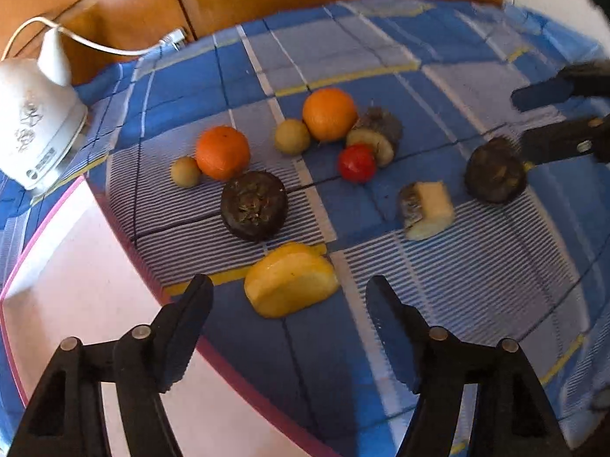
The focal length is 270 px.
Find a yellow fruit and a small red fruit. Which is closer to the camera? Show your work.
Yellow fruit: at (291, 279), depth ≈ 12.5 cm
Small red fruit: at (357, 161), depth ≈ 16.4 cm
Depths: 12.5 < 16.4
Closer: yellow fruit
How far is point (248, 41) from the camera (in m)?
0.295
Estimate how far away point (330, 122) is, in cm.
17.6
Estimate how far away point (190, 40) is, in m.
0.342
